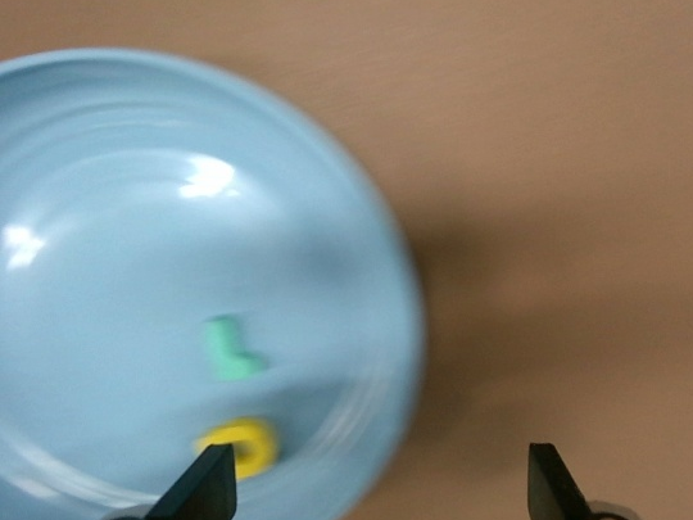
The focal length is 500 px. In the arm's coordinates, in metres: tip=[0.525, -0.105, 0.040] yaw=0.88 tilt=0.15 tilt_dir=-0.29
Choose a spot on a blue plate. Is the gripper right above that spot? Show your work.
Blue plate: at (114, 184)
Spot straight below the gripper: (383, 415)
Gap right in the image: about -0.094 m
Gap up in the image: about 0.088 m
Image right, in the arm's axes = (cos(yaw), sin(yaw)) = (cos(0.88), sin(0.88)) = (0.637, 0.771)
Image up, in the arm's axes = (-sin(yaw), cos(yaw)) = (-0.771, 0.637)
Move = gap right * image right + gap up * image up = -0.094 * (0.637, 0.771) + 0.088 * (-0.771, 0.637) = (-0.128, -0.016) m
Target = tip + move = (0.525, -0.105) + (-0.128, -0.016) = (0.397, -0.121) m
Distance to move = sqrt((-0.128)^2 + (-0.016)^2) = 0.129 m
Lined up (within 0.02 m)? 0.129 >= 0.02, so no
